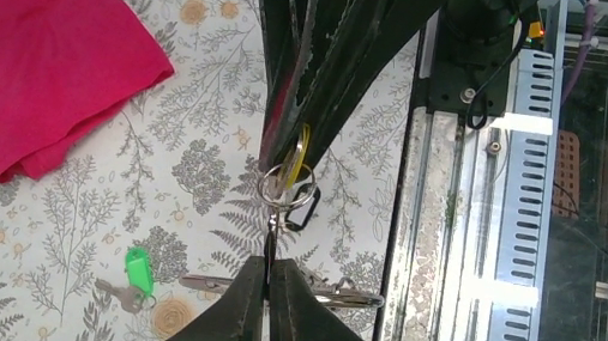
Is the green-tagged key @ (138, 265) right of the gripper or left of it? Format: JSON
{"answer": "left"}
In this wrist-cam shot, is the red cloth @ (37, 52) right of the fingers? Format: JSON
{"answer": false}
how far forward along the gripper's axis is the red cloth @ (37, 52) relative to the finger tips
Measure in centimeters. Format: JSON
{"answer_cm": 35.1}
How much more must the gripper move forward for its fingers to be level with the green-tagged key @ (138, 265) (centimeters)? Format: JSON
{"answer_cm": 15.8}
